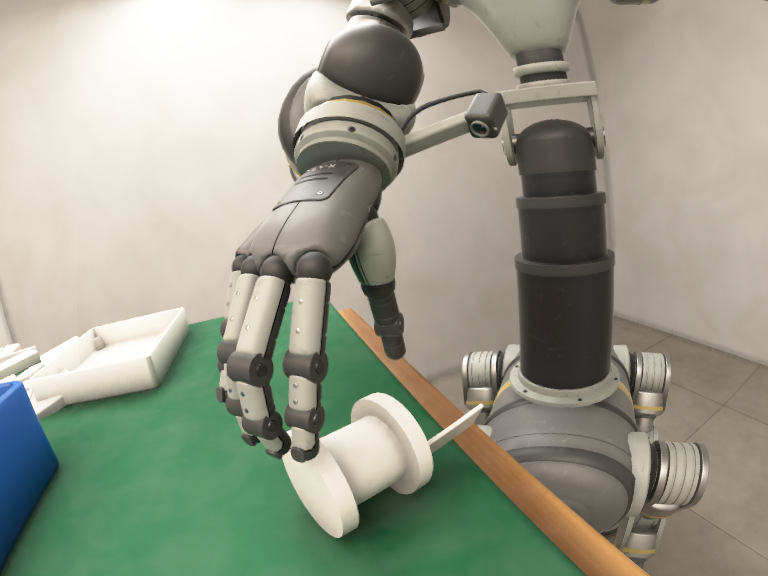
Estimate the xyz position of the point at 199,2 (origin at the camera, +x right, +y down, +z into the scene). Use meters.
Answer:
(-0.793, -1.227, 1.233)

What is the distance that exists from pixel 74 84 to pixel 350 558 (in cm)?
189.6

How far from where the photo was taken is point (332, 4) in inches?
55.77

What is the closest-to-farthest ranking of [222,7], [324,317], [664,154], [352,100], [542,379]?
[324,317] → [352,100] → [542,379] → [222,7] → [664,154]

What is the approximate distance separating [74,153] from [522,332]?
1737 mm

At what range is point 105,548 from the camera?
6.61 inches

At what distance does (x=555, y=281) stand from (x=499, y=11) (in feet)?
1.277

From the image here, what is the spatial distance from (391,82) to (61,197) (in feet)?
5.558

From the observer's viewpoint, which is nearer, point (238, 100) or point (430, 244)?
point (238, 100)

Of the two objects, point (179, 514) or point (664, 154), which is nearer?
point (179, 514)

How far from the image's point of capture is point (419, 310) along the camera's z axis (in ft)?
5.948

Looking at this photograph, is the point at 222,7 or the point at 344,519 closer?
the point at 344,519

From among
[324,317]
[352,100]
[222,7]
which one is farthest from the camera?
[222,7]

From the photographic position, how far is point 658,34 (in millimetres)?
1380

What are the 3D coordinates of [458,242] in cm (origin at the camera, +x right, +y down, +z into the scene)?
(35.2, -21.5, 181.5)

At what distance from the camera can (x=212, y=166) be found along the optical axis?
1.411m

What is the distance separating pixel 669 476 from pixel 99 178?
1.918m

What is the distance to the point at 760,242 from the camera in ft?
3.930

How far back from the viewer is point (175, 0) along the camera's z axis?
3.919 feet

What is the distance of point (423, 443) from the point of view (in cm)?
20.0

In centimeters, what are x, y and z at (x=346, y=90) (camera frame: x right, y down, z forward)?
(-2.3, -11.9, 21.5)

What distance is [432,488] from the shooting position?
22.1 centimetres

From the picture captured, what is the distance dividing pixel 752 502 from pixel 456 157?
1.807m
